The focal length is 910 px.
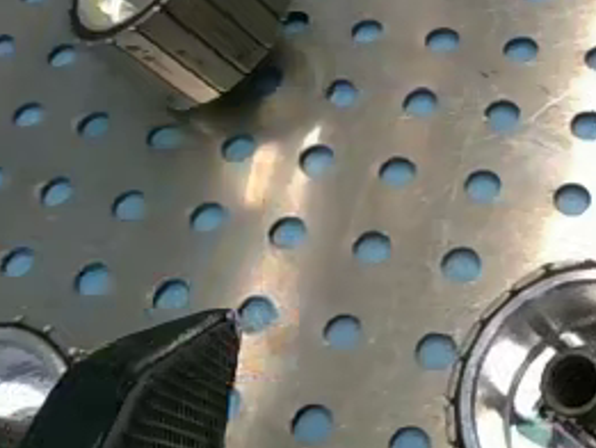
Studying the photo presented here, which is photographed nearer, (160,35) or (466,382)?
(466,382)

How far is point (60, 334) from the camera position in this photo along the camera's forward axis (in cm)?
15.4

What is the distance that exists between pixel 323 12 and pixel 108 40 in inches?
1.63

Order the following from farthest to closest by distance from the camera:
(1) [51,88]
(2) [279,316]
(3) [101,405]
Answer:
(1) [51,88], (2) [279,316], (3) [101,405]

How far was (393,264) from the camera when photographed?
0.143m

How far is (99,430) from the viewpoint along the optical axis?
0.250ft

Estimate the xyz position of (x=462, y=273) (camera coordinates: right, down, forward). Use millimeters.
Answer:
(26, 8, 140)

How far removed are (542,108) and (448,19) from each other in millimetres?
29

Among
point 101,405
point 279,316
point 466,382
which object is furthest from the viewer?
point 279,316

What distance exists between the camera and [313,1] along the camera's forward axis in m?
0.179

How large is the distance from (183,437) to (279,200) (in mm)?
69

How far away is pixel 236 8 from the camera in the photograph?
0.162 meters

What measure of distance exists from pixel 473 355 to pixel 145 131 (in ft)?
0.284

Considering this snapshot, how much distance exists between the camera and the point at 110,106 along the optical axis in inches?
7.06

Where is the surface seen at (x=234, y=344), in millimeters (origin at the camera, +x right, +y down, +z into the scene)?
(-7, 14, 111)

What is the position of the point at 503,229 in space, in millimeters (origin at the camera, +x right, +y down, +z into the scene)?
(33, 1, 141)

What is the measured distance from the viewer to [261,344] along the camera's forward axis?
0.143 meters

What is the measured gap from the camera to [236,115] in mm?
169

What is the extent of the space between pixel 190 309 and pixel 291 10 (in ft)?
0.215

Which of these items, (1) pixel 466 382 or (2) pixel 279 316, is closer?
(1) pixel 466 382

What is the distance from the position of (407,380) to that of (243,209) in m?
0.044

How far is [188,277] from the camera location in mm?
153
